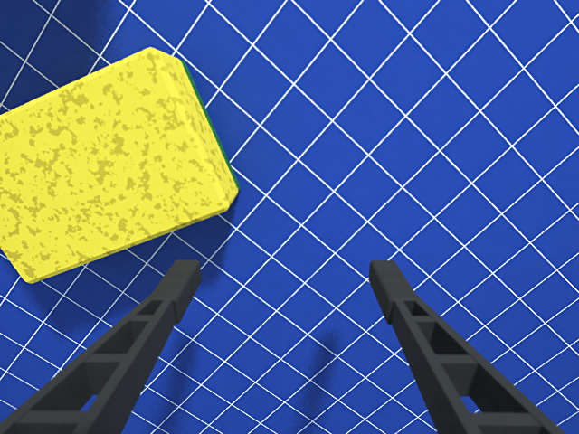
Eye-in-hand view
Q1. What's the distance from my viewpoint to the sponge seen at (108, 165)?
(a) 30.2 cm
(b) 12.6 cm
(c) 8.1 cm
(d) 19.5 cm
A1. (b) 12.6 cm

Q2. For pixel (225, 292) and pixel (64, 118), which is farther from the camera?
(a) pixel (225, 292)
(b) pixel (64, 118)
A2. (a) pixel (225, 292)

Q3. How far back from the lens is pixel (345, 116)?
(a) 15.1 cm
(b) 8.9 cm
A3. (a) 15.1 cm

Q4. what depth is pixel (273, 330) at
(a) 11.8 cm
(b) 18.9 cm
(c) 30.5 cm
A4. (b) 18.9 cm

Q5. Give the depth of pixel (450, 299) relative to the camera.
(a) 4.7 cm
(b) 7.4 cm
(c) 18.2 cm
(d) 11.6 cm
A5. (c) 18.2 cm

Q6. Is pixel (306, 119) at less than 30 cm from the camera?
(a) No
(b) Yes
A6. (b) Yes

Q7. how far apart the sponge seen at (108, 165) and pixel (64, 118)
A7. 2.2 cm

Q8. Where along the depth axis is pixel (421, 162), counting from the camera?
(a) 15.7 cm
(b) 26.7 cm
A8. (a) 15.7 cm

